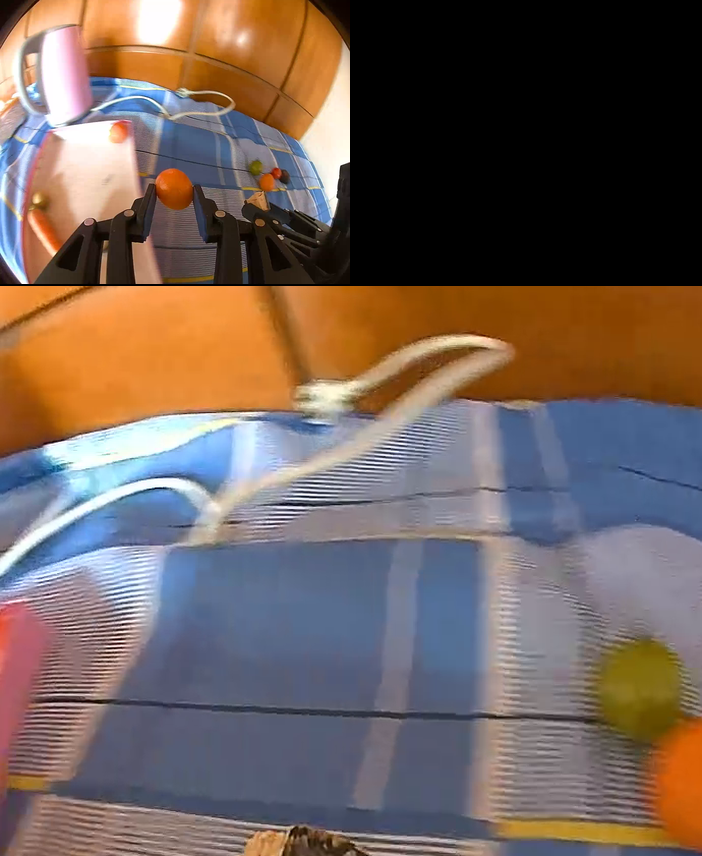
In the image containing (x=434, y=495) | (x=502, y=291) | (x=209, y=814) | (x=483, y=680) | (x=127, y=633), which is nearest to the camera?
(x=209, y=814)

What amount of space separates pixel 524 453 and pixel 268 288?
0.208m

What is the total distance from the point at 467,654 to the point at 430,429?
19.1cm

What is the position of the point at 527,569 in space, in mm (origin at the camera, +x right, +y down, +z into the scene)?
(77, -3, 268)

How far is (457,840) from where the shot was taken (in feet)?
0.577

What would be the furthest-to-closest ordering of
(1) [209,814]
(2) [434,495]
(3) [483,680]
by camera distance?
(2) [434,495]
(3) [483,680]
(1) [209,814]

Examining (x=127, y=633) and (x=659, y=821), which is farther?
(x=127, y=633)

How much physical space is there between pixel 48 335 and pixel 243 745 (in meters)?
0.394

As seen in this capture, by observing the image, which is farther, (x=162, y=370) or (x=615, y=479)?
(x=162, y=370)

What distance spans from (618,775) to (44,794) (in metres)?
0.219

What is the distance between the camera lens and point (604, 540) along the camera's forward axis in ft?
0.897

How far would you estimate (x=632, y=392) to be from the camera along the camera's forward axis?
398mm

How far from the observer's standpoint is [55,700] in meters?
0.270

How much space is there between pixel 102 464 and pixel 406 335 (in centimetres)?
25.4

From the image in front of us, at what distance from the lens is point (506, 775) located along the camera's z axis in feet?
0.631

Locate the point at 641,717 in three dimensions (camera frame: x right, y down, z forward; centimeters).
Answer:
(9.3, 4.1, 18.1)

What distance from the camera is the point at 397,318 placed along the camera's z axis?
1.328 ft

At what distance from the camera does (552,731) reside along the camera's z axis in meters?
0.203

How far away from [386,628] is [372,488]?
122 millimetres

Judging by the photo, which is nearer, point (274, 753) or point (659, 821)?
point (659, 821)

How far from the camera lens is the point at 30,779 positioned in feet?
0.754

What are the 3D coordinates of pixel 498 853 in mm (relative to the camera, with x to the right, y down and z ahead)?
(46, 81, 169)

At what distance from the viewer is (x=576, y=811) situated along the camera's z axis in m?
0.175
